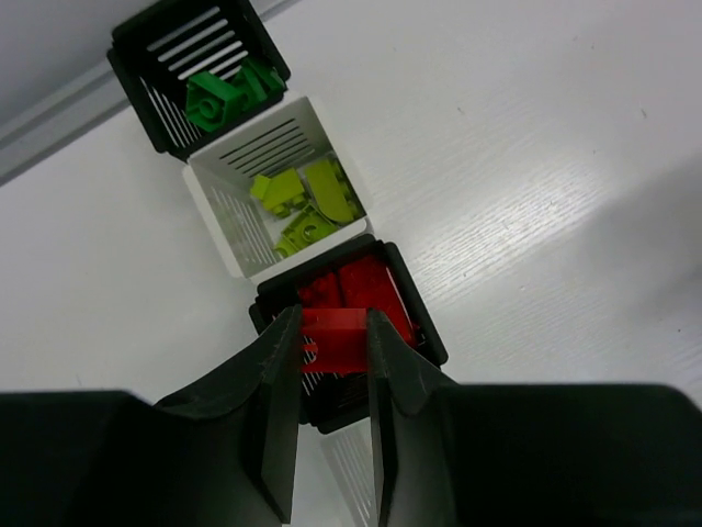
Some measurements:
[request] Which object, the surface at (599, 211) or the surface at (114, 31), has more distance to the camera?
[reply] surface at (599, 211)
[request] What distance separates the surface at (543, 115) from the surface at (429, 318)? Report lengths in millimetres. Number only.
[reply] 201
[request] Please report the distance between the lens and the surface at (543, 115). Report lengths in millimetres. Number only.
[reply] 321
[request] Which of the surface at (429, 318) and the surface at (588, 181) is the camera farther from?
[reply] surface at (588, 181)
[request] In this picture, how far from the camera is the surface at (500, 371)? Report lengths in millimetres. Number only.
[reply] 318
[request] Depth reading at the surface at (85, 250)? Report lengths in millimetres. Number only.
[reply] 350
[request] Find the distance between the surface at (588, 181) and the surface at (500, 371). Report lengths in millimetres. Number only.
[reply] 155
